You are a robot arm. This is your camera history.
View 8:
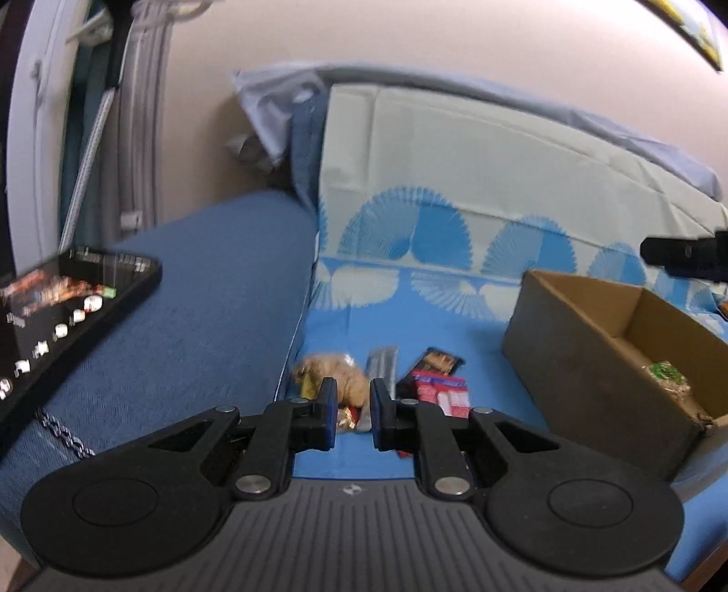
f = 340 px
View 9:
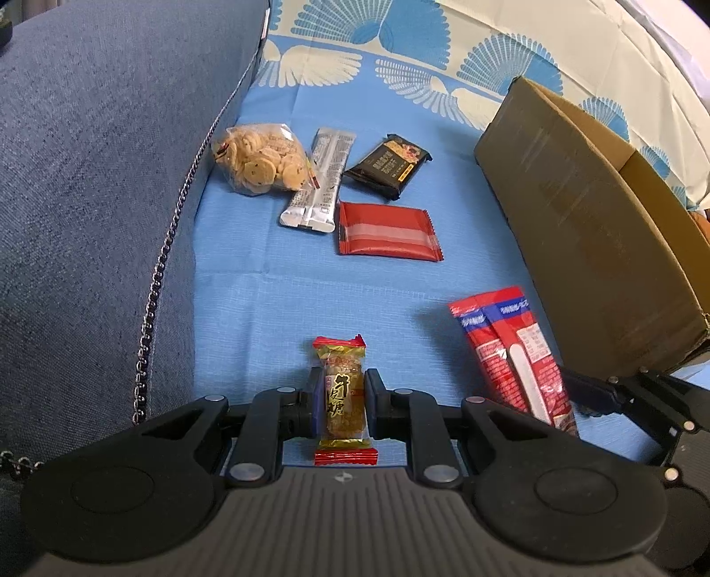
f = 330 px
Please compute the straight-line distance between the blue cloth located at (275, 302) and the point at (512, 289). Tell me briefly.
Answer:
Somewhere around 157 millimeters.
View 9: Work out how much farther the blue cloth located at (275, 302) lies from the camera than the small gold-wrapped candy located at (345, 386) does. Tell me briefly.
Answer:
Just about 52 millimeters.
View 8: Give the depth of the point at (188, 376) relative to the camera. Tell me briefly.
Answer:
Maybe 143 millimeters.
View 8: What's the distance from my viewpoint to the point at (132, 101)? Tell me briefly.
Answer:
475 millimeters.
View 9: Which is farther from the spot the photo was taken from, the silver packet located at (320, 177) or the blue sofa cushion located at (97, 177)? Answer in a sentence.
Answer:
The silver packet is farther.
